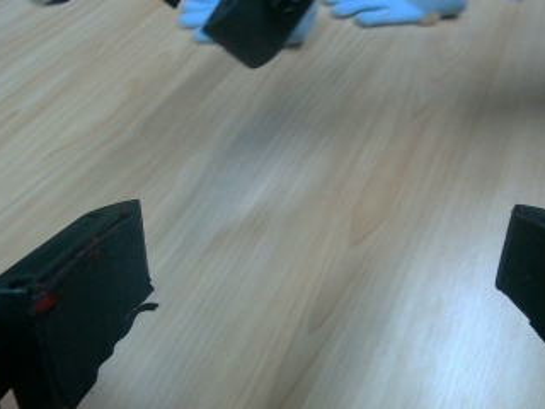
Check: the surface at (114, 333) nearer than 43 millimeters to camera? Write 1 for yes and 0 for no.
0
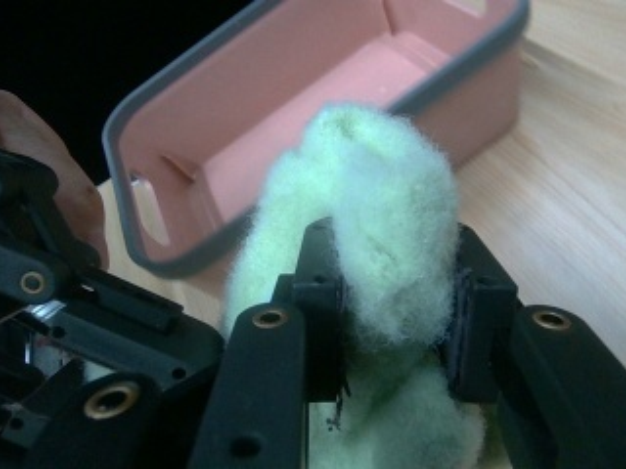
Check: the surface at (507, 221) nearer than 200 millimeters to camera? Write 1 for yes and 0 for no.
0
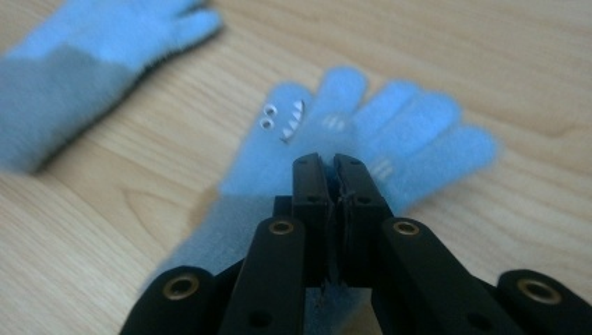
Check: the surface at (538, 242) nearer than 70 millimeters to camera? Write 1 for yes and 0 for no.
0
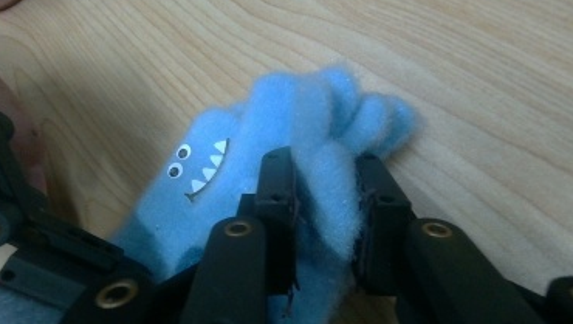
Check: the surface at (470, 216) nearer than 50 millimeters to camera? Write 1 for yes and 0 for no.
0
